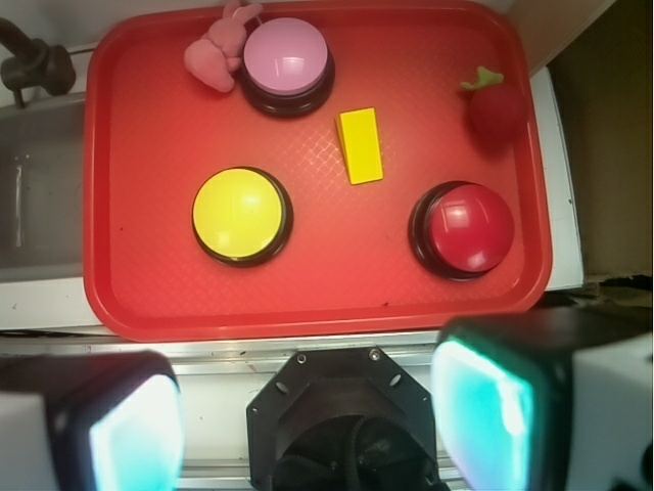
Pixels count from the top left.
the surface at (x=372, y=195) z distance from camera ... 30 cm
depth at the surface at (x=307, y=132) ... 31 cm
distance the surface at (x=647, y=215) to the surface at (x=307, y=132) ... 29 cm
more distant: the surface at (x=152, y=53) or the surface at (x=647, y=215) ... the surface at (x=152, y=53)
distance from camera to the surface at (x=421, y=83) ... 31 cm
the surface at (x=372, y=195) to the surface at (x=619, y=34) straight line ... 24 cm
direct distance the surface at (x=238, y=361)–the surface at (x=421, y=83) ... 31 cm
the surface at (x=619, y=34) camera distance ... 22 cm
